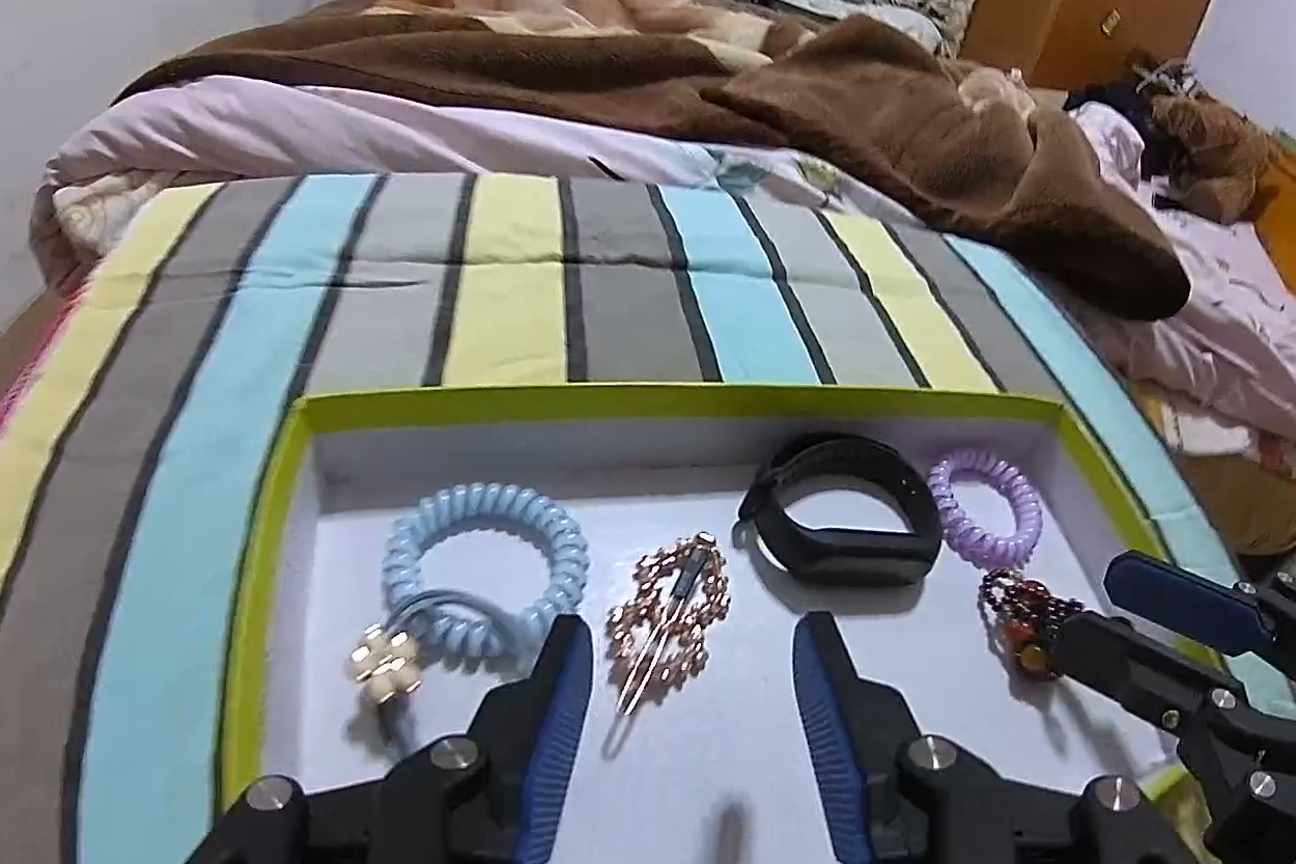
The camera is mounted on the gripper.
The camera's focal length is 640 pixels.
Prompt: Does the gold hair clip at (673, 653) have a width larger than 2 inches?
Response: no

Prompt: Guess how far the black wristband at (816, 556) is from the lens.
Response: around 7.0 inches

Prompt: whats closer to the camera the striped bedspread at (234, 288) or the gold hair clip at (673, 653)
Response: the gold hair clip

